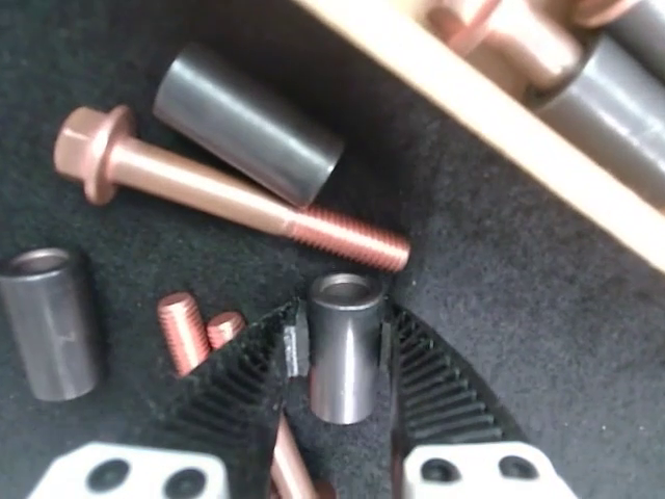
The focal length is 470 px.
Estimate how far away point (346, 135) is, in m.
0.112
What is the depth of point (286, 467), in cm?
13.8
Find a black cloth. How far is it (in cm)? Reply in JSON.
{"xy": [520, 312], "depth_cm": 12.8}
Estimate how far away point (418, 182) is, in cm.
11.5
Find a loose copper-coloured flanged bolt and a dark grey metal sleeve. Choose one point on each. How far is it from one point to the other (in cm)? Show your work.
Loose copper-coloured flanged bolt: at (229, 193), depth ≈ 11.0 cm
Dark grey metal sleeve: at (345, 353), depth ≈ 11.2 cm
Difference across the image ≈ 4.6 cm
Depth difference = 11.2 - 11.0 = 0.2 cm
Total distance = √(difference across the image² + depth difference²) = √(4.6² + 0.2²) = 4.6 cm
